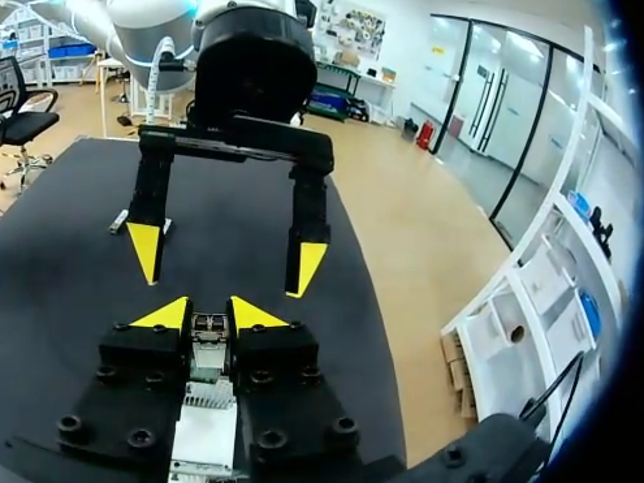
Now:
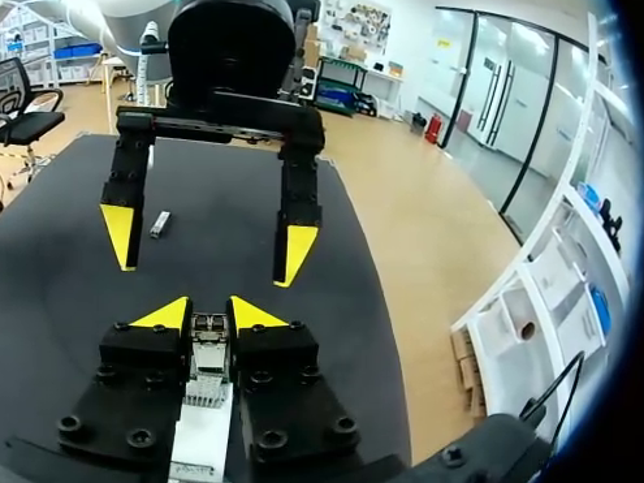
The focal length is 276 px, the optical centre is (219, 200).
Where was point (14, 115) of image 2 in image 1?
[9, 114]
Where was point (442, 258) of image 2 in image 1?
[433, 262]
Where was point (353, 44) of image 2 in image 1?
[346, 50]
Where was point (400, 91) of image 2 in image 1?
[392, 97]
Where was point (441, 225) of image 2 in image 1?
[432, 230]
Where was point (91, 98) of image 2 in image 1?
[85, 98]
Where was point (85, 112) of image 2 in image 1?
[78, 113]
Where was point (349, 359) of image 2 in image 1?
[347, 361]
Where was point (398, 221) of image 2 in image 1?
[389, 226]
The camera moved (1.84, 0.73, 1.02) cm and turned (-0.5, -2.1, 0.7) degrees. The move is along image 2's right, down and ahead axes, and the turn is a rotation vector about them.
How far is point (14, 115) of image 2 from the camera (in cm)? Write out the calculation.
Same point in image 1: (9, 114)
Lens distortion: too large to triangulate
Depth by eye ≈ 154.6 cm
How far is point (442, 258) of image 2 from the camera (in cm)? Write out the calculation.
Same point in image 1: (433, 262)
Lens distortion: too large to triangulate
Depth by eye ≈ 135.1 cm
